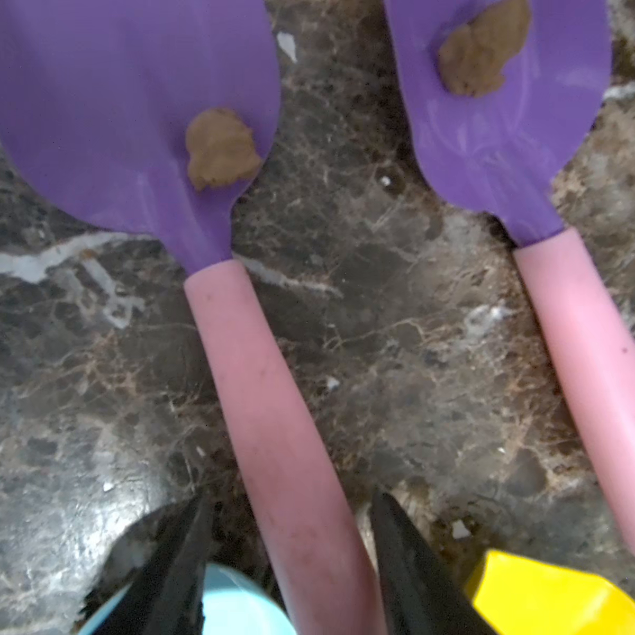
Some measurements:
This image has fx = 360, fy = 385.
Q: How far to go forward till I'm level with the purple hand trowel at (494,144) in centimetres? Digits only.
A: 5.7
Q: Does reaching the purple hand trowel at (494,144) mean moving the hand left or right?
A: right
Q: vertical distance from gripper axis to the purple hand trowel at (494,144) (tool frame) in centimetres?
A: 8.1 up
